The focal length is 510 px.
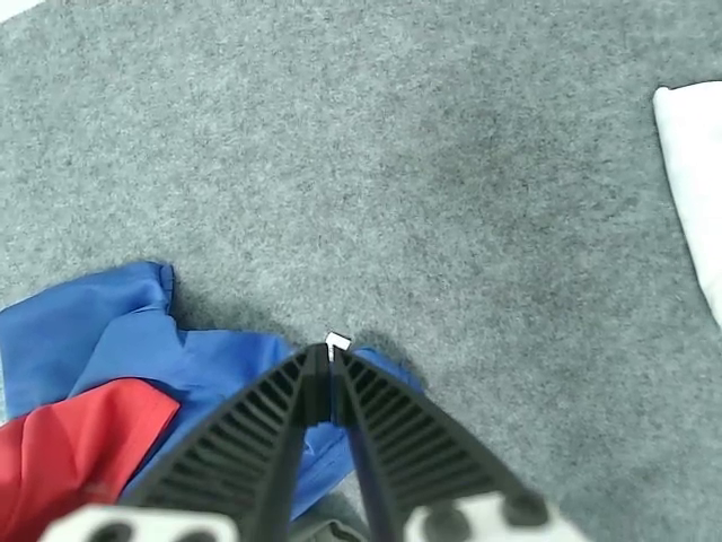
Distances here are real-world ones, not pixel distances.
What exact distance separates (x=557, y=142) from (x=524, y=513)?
24.7 centimetres

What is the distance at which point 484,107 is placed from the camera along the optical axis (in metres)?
0.289

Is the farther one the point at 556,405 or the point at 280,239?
the point at 280,239

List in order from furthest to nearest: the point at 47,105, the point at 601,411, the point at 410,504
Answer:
the point at 47,105 > the point at 601,411 > the point at 410,504

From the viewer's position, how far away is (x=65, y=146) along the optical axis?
1.073 ft

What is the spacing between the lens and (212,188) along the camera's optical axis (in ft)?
1.014

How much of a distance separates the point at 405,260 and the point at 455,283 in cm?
3.1

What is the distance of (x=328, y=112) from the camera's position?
303 mm

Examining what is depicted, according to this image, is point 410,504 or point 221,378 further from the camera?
point 221,378

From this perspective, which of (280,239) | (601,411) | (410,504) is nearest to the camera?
(410,504)

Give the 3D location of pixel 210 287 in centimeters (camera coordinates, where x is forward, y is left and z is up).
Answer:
(30.3, 8.8, -0.9)

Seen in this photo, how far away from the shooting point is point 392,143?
0.295m

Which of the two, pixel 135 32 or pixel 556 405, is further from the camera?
pixel 135 32

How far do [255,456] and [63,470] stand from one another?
0.659 ft

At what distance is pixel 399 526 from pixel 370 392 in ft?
0.131

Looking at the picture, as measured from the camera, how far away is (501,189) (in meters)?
0.284

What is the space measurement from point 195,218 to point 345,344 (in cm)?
11.9

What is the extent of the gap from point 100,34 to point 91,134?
67 millimetres

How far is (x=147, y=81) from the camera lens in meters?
0.323

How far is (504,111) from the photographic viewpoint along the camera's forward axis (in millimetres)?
287

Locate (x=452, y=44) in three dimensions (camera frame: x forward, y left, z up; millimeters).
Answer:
(295, -54, 131)

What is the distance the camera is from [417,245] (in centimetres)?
28.7

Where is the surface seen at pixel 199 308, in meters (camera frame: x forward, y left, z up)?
(0.302, 0.095, -0.021)
